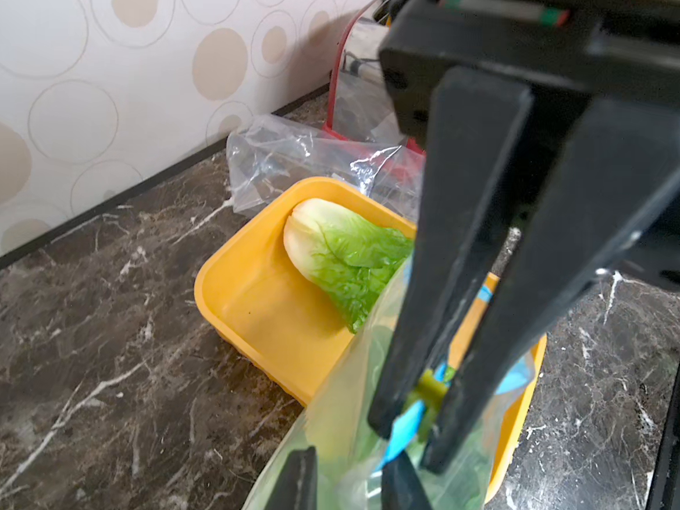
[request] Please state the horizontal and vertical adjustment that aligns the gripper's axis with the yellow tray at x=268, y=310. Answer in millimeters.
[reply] left 96 millimeters and down 194 millimeters
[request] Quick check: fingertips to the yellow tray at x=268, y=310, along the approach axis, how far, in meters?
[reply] roughly 0.33 meters
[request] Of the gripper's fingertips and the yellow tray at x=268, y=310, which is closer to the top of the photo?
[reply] the yellow tray at x=268, y=310
